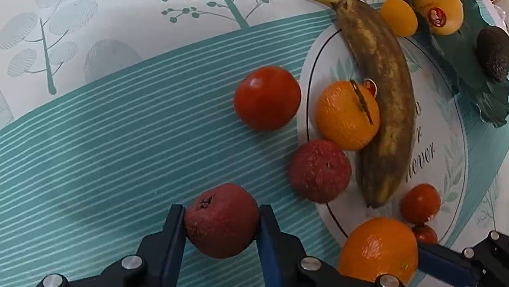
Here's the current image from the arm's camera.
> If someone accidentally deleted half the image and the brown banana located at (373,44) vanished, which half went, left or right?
Right.
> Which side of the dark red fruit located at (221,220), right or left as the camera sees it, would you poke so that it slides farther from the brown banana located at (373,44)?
Right.
